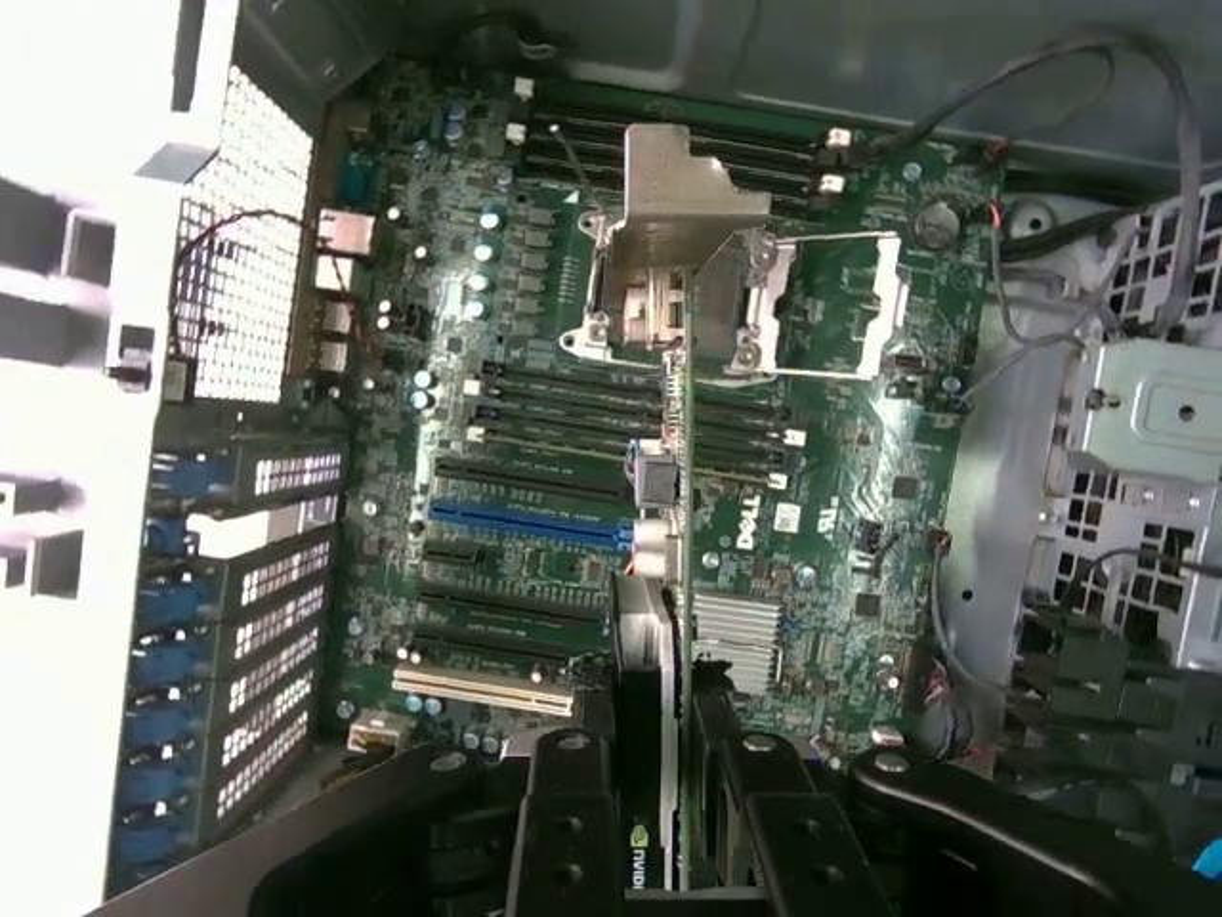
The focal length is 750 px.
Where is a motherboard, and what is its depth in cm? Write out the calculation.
Location: (506, 367)
Opposite edges: (329, 397), (951, 473)
Apparent size = sqrt((951 - 329)^2 + (473 - 397)^2) = 627 px
Real size ≈ 29.5 cm
Distance = focal length * real size / apparent size = 750 * 29.5 / 627 = 35.3 cm
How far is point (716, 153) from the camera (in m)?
0.346
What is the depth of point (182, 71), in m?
0.219
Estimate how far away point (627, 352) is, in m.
0.352
